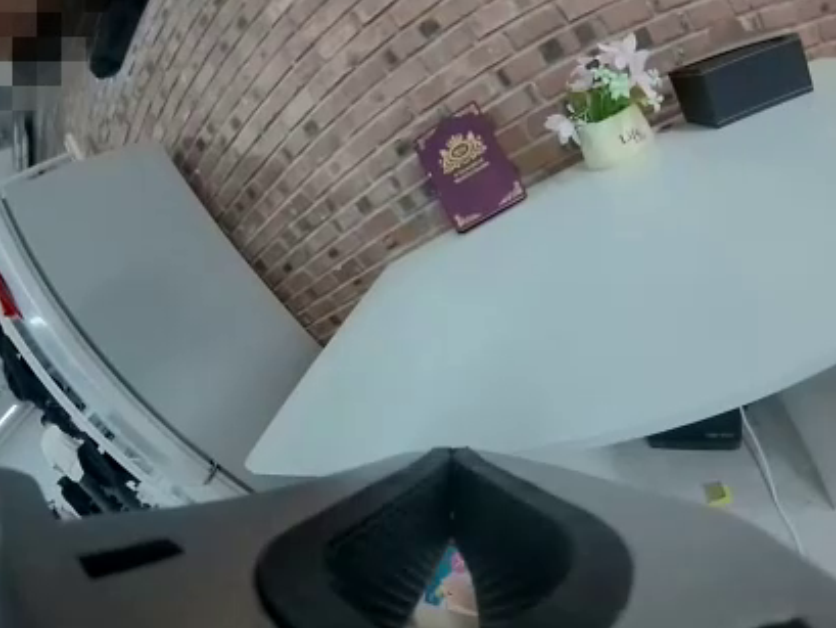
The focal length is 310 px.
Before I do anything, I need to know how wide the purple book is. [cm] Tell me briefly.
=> I'd estimate 15.6 cm.
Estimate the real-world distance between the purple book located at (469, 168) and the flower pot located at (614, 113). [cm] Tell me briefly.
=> It's about 27.8 cm.
